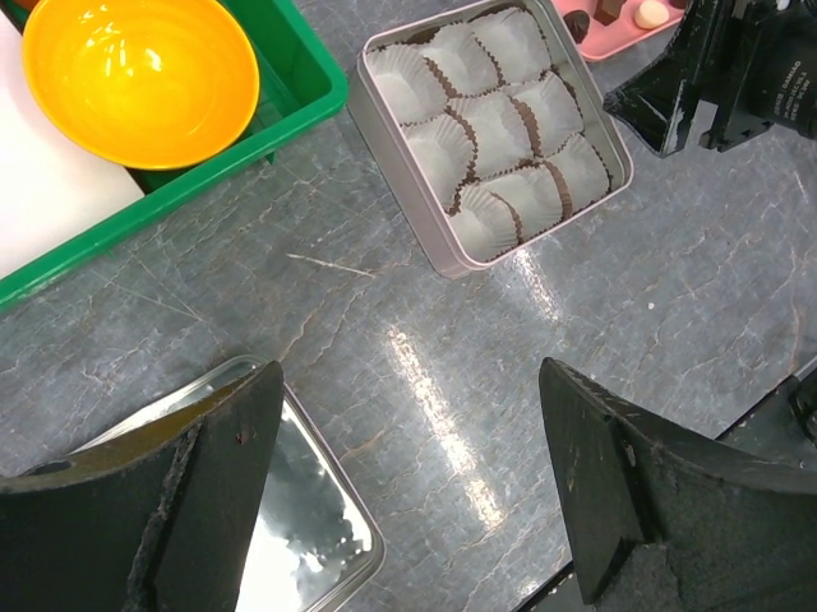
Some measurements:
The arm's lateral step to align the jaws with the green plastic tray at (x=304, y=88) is 8 centimetres to the left.
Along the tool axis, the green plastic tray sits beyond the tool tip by 27 centimetres.
